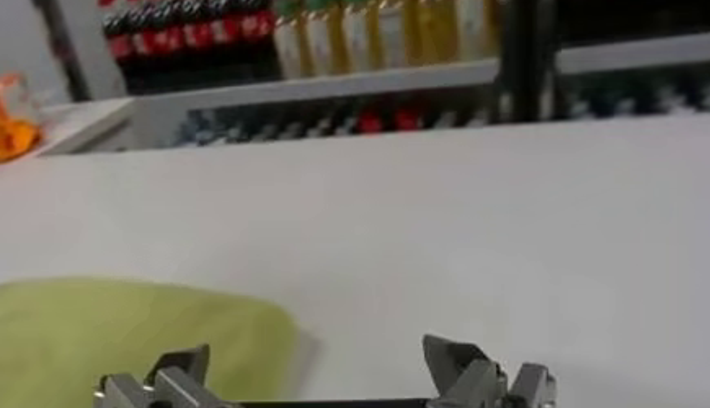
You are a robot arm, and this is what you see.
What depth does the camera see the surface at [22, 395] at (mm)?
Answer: 323 millimeters.
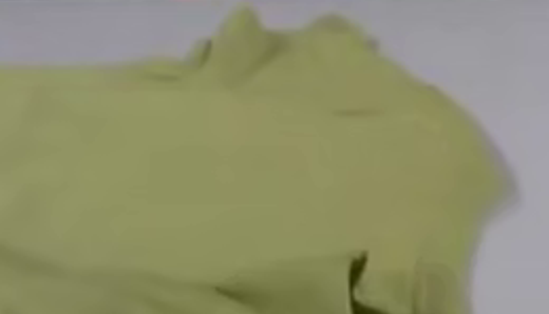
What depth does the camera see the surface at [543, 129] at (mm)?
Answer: 384 millimeters.
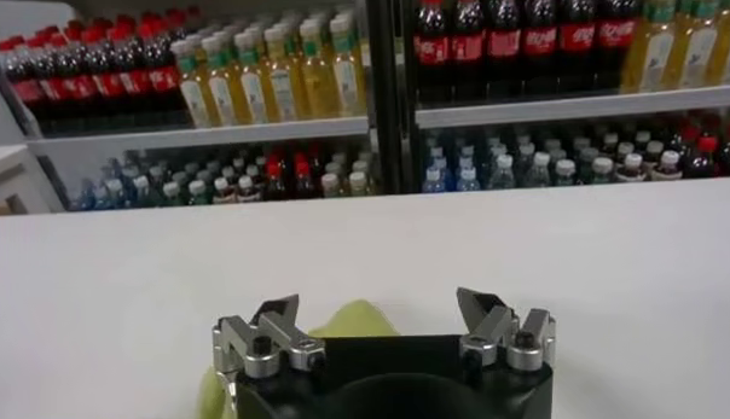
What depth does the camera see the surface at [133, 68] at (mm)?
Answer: 908 millimeters.
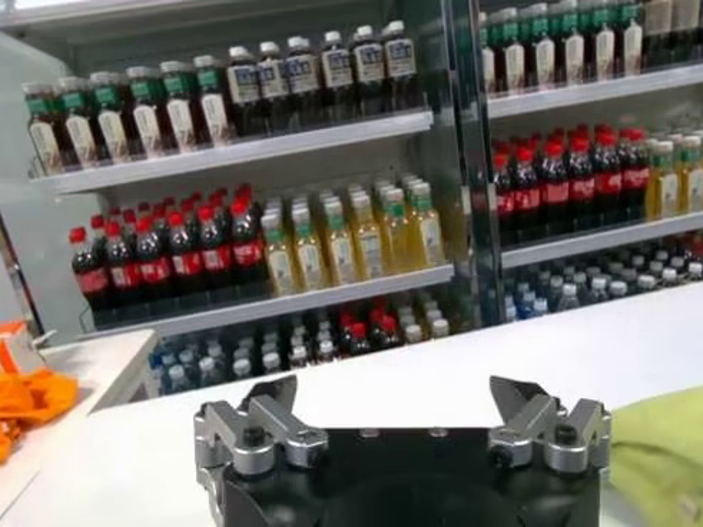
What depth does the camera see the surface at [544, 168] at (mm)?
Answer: 1121 millimeters.
